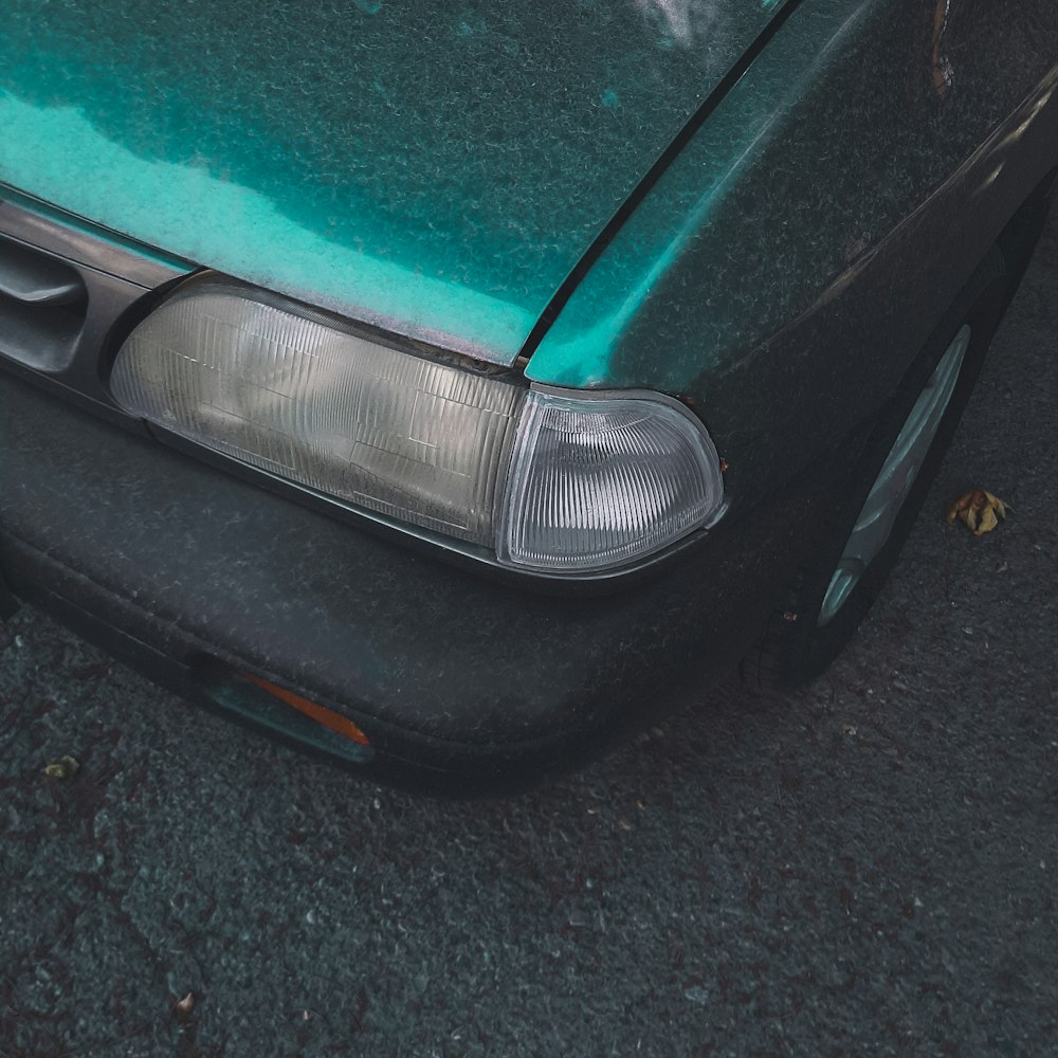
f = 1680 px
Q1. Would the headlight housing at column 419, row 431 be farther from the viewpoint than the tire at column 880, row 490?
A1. no

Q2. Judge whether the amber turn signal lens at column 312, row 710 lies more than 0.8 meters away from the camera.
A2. yes

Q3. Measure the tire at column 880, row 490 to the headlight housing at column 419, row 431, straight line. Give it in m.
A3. roughly 0.704 meters

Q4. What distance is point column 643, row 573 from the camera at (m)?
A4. roughly 1.443 meters

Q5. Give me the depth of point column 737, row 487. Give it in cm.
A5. roughly 145.1 centimeters

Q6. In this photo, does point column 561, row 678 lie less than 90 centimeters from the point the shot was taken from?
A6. no

